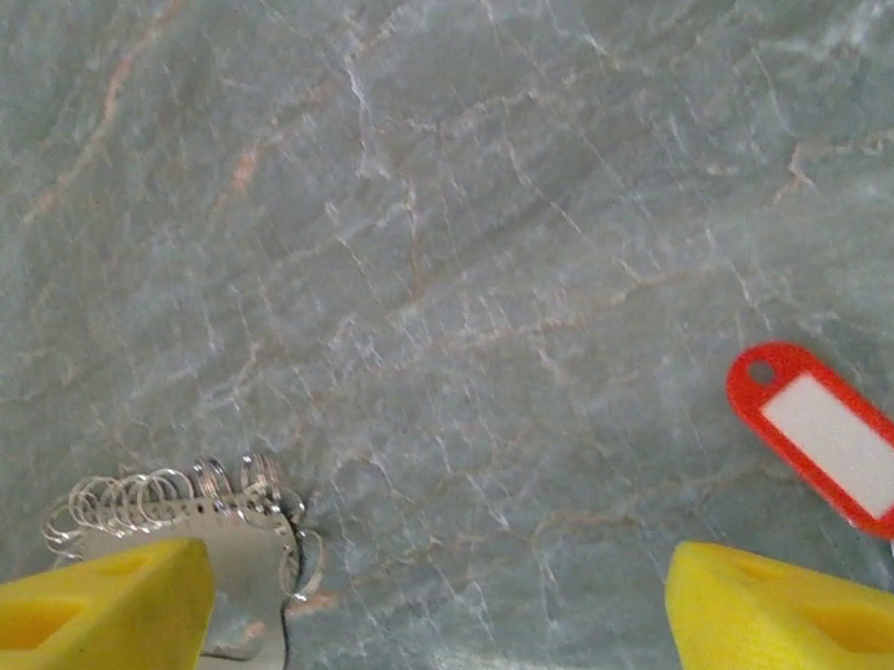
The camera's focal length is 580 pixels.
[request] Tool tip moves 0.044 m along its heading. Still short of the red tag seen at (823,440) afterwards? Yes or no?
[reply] no
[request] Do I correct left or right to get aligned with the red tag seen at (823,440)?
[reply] right
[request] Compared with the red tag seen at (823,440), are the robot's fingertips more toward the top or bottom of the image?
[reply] bottom
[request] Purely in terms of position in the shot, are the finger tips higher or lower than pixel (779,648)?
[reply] higher
